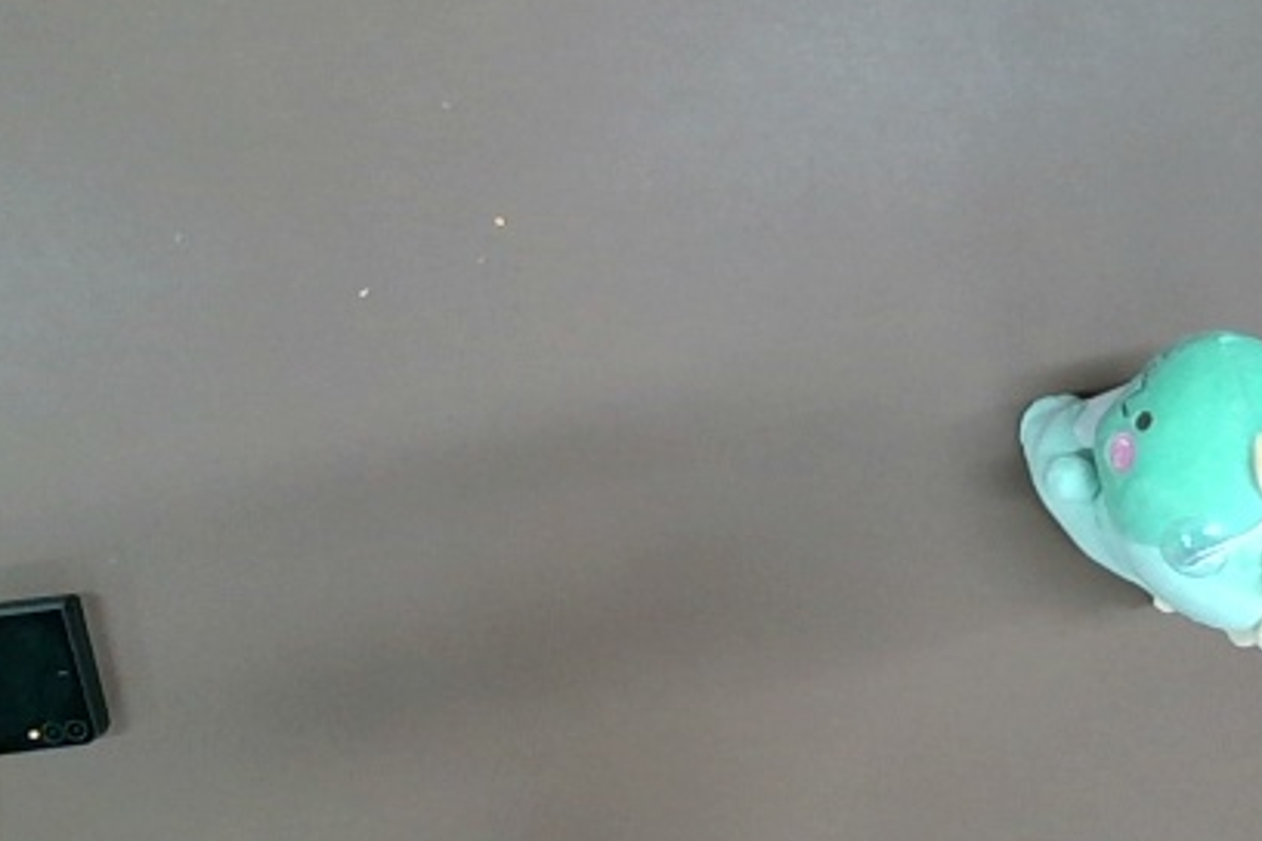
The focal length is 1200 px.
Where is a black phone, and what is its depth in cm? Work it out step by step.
Position in the image: (17, 653)
Endpoints: (6, 603), (41, 750)
Apparent size = √((41 - 6)² + (750 - 603)²) = 151 px
Physical size ≈ 8.6 cm
Distance from the camera = focal length · physical size / apparent size = 1200 · 8.6 / 151 = 68.3 cm
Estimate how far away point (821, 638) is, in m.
0.664
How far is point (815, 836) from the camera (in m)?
0.689
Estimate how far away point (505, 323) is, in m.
0.627
